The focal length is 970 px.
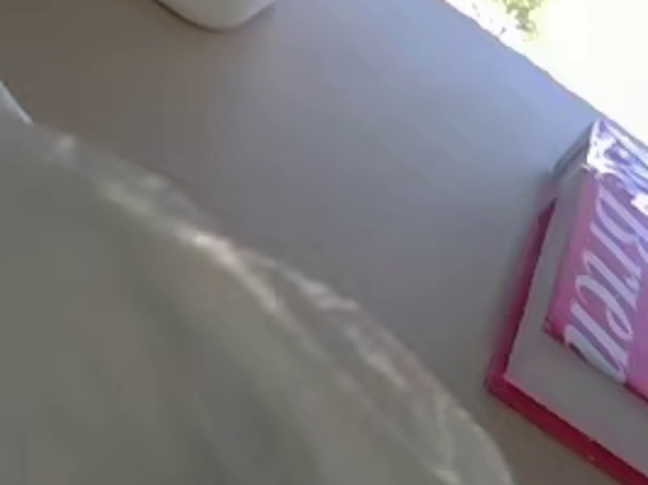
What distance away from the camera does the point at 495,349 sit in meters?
0.332

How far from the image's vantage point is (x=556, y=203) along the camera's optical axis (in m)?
0.400

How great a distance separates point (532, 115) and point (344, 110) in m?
0.120

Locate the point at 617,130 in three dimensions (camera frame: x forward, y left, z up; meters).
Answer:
(0.424, -0.119, 0.045)

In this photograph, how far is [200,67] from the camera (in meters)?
0.362

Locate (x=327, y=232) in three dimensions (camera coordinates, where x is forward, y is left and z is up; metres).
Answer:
(0.331, -0.001, 0.003)

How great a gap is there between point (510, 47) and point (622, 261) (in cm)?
19.2

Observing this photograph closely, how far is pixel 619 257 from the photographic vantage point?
354mm

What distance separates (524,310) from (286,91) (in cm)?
12.3

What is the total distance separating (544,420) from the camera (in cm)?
31.3

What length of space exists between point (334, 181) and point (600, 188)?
10.3 centimetres

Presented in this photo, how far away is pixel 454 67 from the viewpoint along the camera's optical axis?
468 millimetres

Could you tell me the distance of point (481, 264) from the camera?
0.364m

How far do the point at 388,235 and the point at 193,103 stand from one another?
0.083 meters

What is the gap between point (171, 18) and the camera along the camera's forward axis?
1.230 feet

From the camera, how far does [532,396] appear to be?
12.30 inches

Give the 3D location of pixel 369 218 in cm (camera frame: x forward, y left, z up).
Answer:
(34.9, -1.5, 0.8)

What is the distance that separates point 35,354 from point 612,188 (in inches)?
11.91
